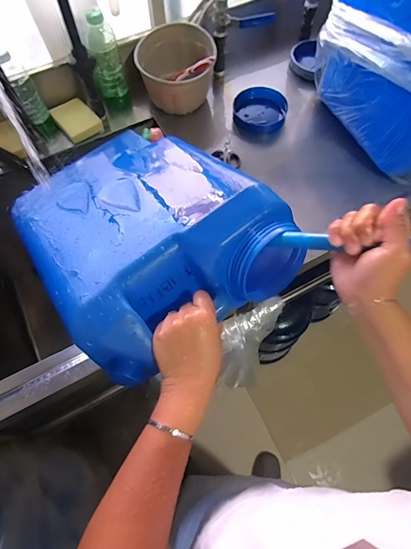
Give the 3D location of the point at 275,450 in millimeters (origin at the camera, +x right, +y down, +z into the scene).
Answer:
(257, 646, 1260)

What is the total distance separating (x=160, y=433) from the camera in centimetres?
35.2

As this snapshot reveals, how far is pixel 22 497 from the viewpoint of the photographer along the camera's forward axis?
25.62 inches

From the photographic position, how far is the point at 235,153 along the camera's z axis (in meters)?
0.734

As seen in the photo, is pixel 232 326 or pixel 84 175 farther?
pixel 232 326

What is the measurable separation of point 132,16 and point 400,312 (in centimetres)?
84.4

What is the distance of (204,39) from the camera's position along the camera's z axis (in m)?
0.744

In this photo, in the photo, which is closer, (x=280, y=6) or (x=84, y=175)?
(x=84, y=175)

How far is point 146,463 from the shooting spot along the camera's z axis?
1.105 ft

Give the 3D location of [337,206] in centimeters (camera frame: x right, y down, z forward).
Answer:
(29.5, -15.3, 76.9)

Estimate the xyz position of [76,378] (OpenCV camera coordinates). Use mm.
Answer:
(-207, 167, 548)

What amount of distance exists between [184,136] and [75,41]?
11.71 inches

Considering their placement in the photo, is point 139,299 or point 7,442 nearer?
point 139,299

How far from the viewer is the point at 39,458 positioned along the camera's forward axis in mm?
706

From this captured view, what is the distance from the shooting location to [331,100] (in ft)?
2.442

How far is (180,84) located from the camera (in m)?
0.717

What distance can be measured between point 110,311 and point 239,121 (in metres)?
0.576

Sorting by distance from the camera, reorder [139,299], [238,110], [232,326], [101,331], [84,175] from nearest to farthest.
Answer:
[101,331] < [139,299] < [84,175] < [238,110] < [232,326]

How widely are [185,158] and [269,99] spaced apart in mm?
379

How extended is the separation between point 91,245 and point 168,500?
0.306 meters

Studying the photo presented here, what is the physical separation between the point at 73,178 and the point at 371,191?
1.893 feet

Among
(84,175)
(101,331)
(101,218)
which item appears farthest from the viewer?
(84,175)

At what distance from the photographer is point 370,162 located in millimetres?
719
